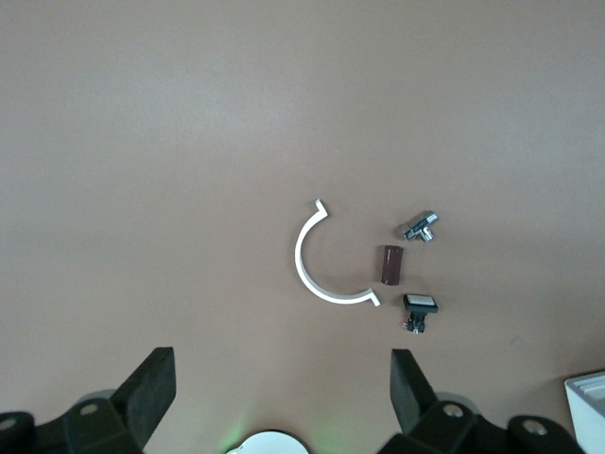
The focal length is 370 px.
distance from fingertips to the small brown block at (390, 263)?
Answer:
Roughly 44.8 cm.
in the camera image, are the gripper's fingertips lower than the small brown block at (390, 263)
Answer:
Yes.
